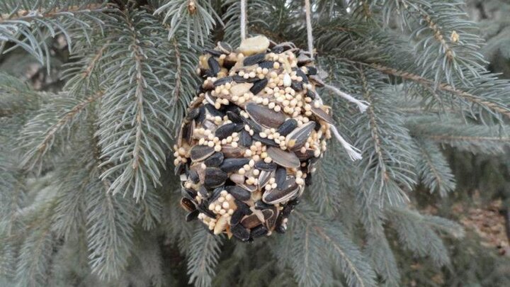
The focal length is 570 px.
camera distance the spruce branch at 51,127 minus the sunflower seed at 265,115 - 5.4 cm
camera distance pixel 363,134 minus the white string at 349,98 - 5.1 cm
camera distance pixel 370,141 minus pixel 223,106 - 5.4 cm
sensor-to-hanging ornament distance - 22.1 cm
